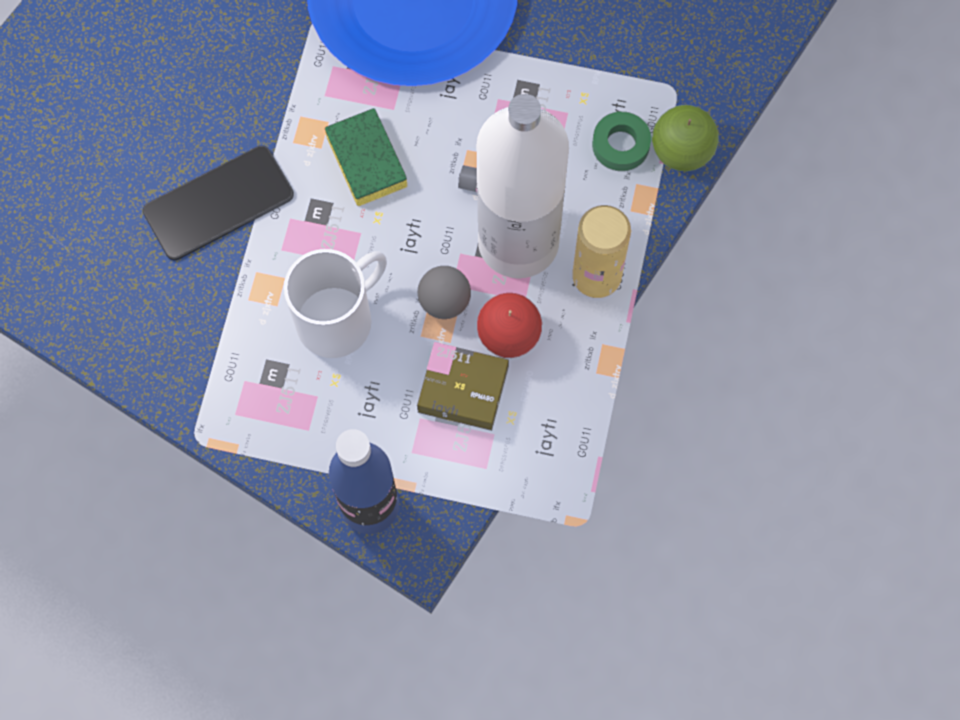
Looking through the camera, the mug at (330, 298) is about one hundred seventy-eight centimetres away.
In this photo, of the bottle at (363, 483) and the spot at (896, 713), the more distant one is the spot at (896, 713).
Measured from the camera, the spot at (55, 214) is one hundred eighty-two centimetres away.
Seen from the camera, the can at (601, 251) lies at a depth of one hundred sixty-six centimetres.
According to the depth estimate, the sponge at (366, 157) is one hundred eighty-one centimetres from the camera.
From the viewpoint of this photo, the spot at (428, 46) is one hundred eighty-eight centimetres away.
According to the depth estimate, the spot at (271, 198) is one hundred eighty-two centimetres from the camera.
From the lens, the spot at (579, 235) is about one hundred sixty-seven centimetres away.
